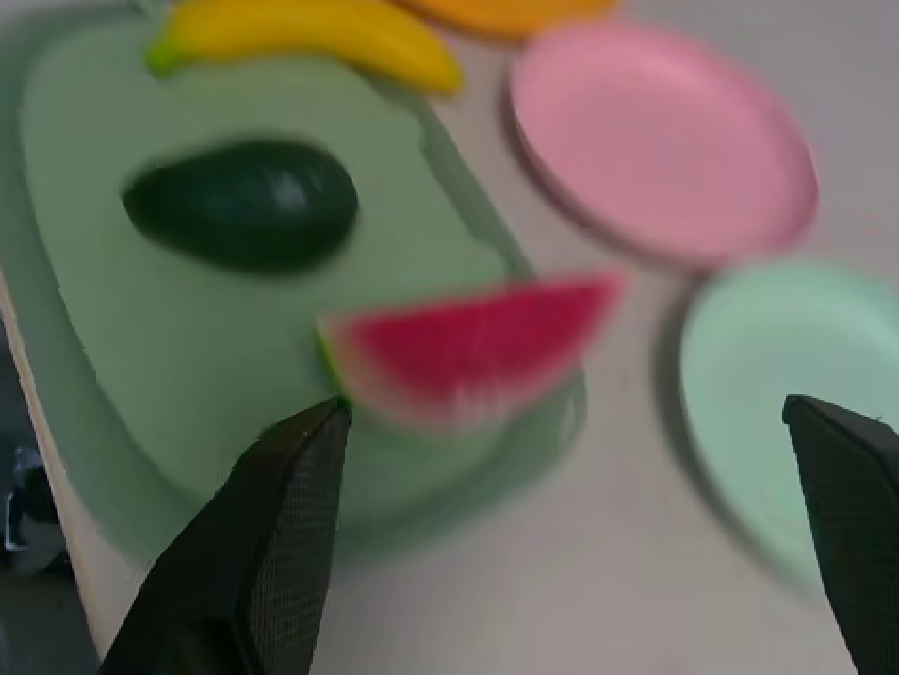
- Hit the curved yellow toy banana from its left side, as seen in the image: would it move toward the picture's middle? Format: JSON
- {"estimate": "yes"}
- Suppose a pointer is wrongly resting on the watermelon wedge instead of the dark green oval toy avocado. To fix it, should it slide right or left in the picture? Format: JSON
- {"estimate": "left"}
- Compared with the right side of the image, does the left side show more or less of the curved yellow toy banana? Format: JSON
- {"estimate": "more"}
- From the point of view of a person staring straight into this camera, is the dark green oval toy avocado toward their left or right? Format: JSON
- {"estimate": "right"}
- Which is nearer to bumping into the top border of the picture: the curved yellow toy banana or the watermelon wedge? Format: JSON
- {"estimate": "the curved yellow toy banana"}
